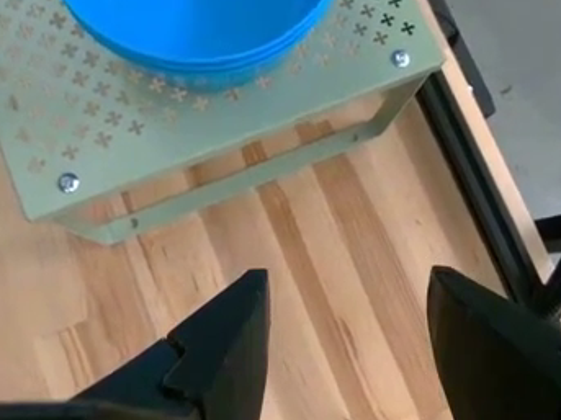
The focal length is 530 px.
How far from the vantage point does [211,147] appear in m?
0.253

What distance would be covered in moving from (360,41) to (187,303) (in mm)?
214

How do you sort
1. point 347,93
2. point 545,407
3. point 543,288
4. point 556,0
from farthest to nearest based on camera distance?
point 556,0, point 543,288, point 347,93, point 545,407

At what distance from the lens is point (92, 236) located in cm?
34.7

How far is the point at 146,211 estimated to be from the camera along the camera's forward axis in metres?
0.381

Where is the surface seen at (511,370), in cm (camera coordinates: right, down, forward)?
(3.1, 2.1, 7.0)

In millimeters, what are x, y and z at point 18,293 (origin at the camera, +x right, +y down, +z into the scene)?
(-178, 57, 368)

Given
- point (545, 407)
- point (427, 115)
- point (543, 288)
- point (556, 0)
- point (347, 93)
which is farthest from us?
point (556, 0)

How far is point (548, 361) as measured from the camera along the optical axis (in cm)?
6.5

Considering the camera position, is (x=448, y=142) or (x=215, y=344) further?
(x=448, y=142)

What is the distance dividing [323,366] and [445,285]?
296 mm

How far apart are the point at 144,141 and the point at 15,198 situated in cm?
17.7

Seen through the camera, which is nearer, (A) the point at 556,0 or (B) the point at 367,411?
(B) the point at 367,411

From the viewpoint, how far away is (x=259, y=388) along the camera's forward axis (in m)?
0.092

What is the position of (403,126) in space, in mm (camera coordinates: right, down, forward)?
(95, -64, 403)

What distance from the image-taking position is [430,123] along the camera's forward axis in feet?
1.316

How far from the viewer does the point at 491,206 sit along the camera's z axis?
0.383 metres

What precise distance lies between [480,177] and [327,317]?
15.2cm

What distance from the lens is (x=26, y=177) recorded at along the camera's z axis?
0.245 meters

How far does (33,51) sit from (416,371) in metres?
0.313

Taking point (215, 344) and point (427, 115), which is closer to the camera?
point (215, 344)

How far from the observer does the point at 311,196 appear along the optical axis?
15.38 inches

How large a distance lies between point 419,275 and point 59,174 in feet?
0.840
